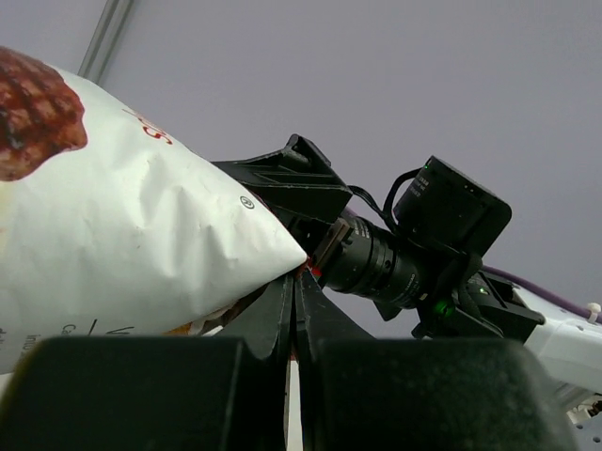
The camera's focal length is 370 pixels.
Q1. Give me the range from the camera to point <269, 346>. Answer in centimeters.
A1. around 7.1 cm

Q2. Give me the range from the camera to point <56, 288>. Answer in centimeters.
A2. around 9.6 cm

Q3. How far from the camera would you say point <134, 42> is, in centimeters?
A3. around 64.5 cm

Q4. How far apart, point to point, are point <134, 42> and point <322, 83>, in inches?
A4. around 13.8 in

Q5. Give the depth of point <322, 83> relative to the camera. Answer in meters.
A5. around 0.587 m

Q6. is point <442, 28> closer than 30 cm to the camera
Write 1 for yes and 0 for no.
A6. 0

